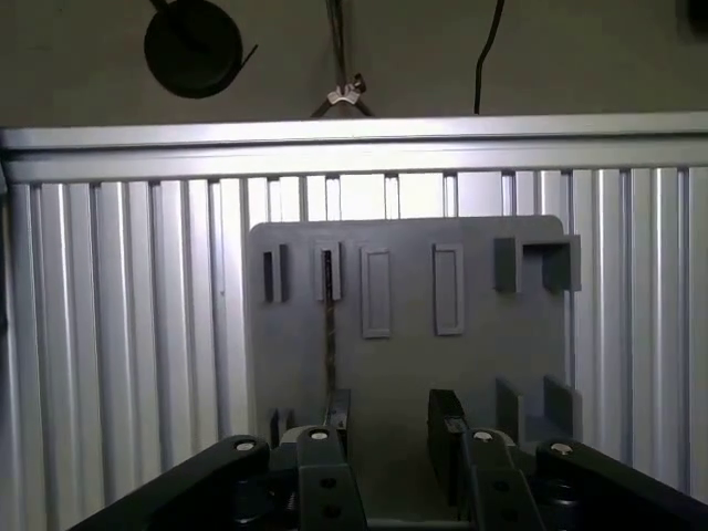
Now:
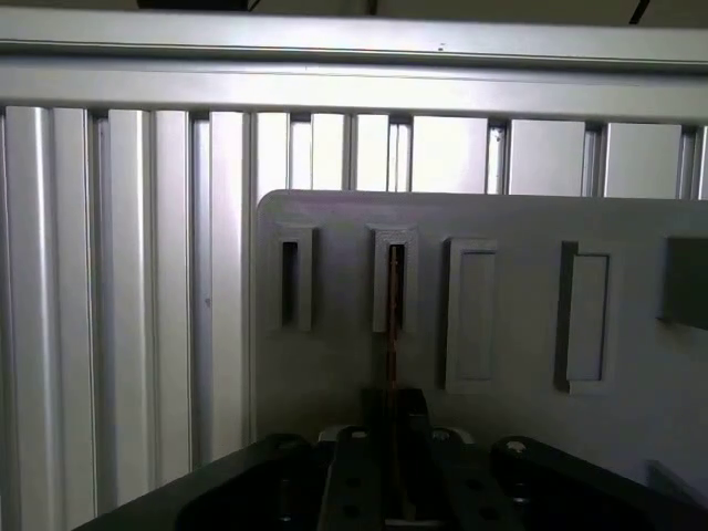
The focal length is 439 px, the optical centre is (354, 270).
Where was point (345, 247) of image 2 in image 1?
[302, 254]
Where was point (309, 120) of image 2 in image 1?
[278, 180]
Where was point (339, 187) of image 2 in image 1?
[298, 219]
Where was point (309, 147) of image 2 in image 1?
[279, 196]
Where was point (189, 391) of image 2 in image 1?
[213, 346]
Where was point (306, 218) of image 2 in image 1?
[278, 238]
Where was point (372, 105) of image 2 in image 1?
[311, 170]
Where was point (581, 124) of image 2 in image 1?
[440, 174]
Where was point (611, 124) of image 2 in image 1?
[458, 173]
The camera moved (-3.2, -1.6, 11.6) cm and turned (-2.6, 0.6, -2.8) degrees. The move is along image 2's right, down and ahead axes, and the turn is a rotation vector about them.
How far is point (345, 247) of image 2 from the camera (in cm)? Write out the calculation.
In image 1: (302, 254)
Lens distortion: small
With the camera's turn undone = (302, 254) rotated by (2.6, -0.6, 2.8) degrees = (299, 231)
Disparity in x = 299 - 345 = -46 px
Pixels from centre = 299 - 354 = -55 px
Depth = (focal length * move right - pixels from centre * move ahead) / disparity = (439 * (-3.2) - (-55) * 11.6) / (-46) = (-1404.8 - (-638)) / (-46) = -766.8 / (-46) = 16.7 cm
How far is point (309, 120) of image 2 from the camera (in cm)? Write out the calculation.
In image 1: (278, 180)
Lens distortion: small
With the camera's turn undone = (278, 180) rotated by (2.6, -0.6, 2.8) degrees = (277, 155)
Disparity in y = 155 - 120 = 35 px
Pixels from centre = 155 - 270 = -115 px
Depth = (focal length * move down - pixels from centre * move ahead) / disparity = (439 * (-1.6) - (-115) * 11.6) / 35 = (-702.4 - (-1334)) / 35 = 631.6 / 35 = 18.0 cm
